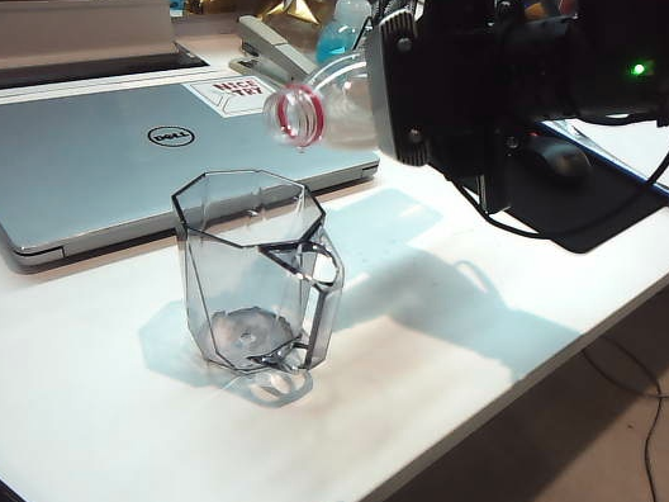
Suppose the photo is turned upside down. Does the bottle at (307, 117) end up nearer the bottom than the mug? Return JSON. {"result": "yes"}
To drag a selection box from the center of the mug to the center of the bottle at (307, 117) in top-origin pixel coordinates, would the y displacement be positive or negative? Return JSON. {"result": "negative"}
